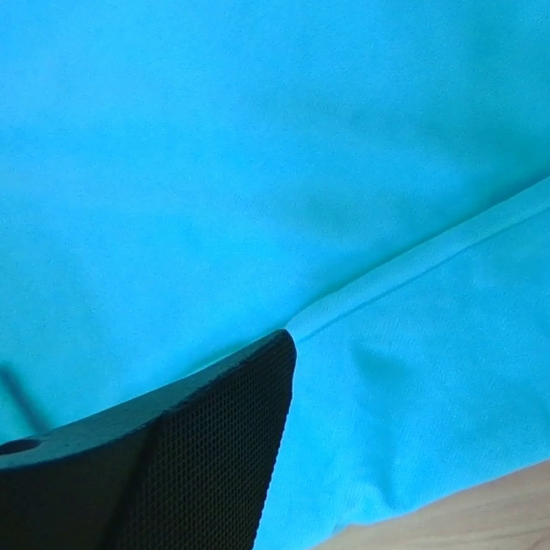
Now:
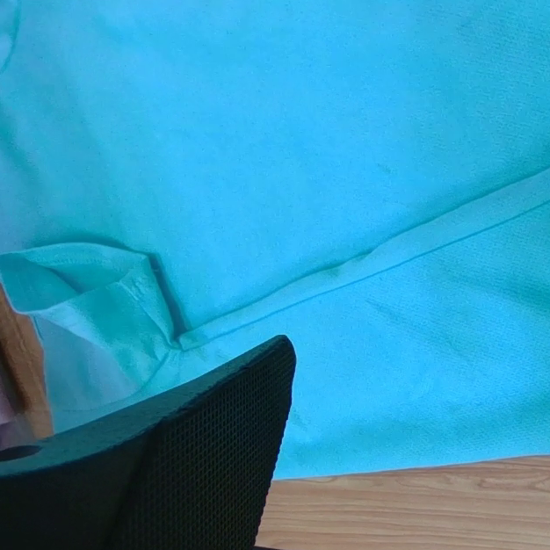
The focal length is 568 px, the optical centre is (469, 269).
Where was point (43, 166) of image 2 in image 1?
out of view
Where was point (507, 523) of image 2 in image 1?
out of view
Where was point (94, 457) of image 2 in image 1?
on the gripper
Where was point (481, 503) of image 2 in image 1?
out of view
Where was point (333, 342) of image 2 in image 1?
out of view
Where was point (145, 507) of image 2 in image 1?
on the gripper
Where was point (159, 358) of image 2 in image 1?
out of view
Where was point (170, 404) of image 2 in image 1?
on the gripper
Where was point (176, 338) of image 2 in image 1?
out of view
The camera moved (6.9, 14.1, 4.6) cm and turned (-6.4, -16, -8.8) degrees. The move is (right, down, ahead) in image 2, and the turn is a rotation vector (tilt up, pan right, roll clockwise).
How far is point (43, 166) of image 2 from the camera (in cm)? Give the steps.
Match in image 1: out of view, so can't triangulate
Estimated depth ~ 39.3 cm
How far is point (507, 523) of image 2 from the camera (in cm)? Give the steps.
Match in image 1: out of view, so can't triangulate
Estimated depth ~ 26.7 cm
